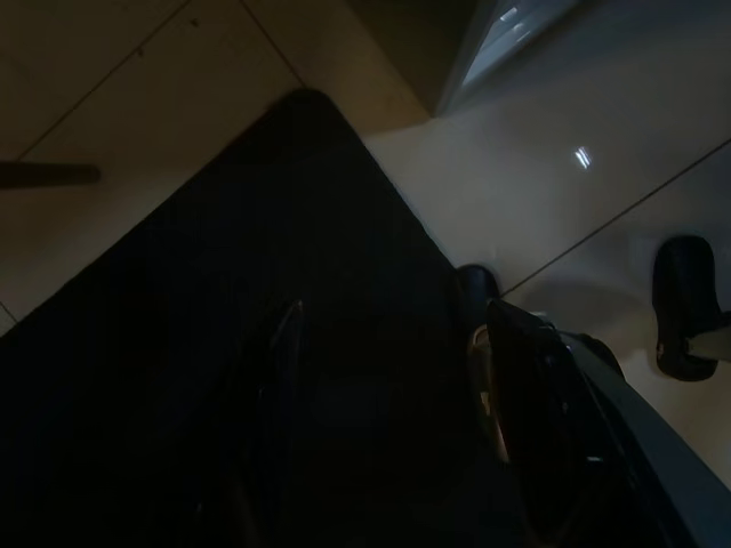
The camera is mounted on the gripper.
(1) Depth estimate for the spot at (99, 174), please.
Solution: 0.675 m.
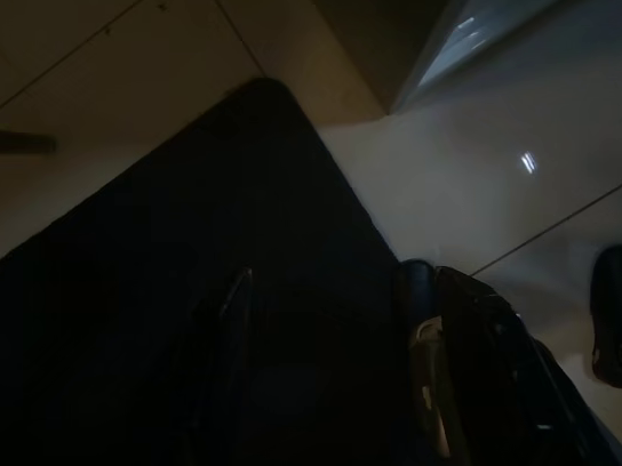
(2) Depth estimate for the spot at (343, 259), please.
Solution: 0.641 m.
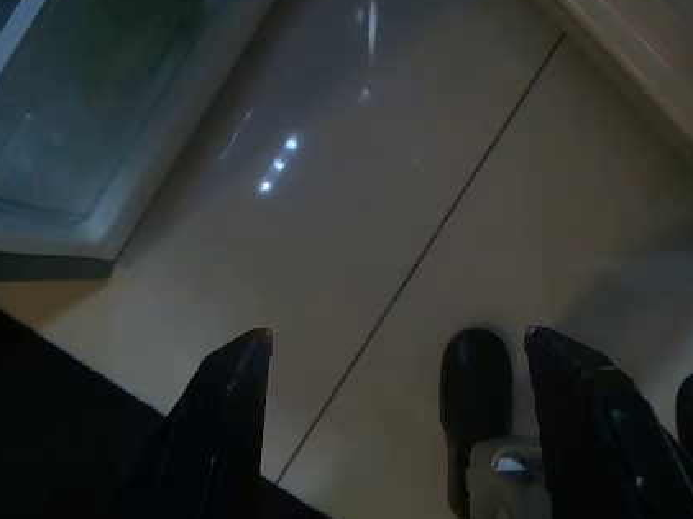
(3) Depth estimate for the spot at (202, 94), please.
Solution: 0.618 m.
